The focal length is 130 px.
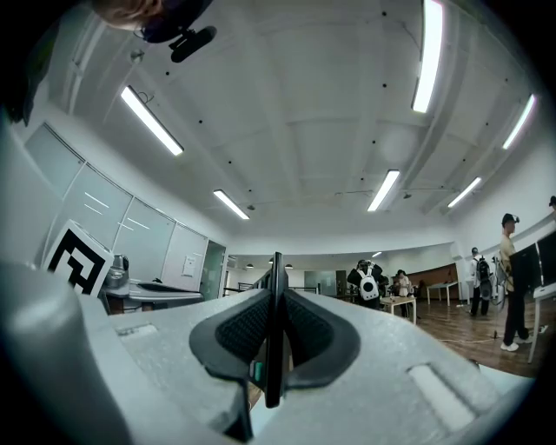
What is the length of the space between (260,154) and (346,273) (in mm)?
7850

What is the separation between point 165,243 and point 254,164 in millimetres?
2574

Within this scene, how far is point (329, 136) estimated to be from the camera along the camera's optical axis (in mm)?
1995

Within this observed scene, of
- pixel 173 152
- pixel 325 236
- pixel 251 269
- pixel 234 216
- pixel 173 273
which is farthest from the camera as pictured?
pixel 251 269

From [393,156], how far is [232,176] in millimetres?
3652

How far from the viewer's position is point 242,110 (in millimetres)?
1680

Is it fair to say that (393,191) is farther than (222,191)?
Yes

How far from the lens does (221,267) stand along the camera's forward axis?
383.4 cm

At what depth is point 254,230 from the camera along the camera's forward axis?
4416mm

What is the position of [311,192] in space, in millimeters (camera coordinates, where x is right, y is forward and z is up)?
(874, 3474, 879)

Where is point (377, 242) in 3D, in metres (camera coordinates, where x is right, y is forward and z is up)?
(2.878, 3.301, -0.544)

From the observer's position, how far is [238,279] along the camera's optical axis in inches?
259.27

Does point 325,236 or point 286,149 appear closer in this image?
point 286,149

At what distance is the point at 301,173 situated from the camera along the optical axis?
2896 mm

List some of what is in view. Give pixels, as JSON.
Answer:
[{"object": "calculator", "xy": [274, 348]}]

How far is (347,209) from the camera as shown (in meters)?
3.921

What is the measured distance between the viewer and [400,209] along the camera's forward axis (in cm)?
327.9

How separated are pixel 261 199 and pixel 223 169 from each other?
1.438 metres
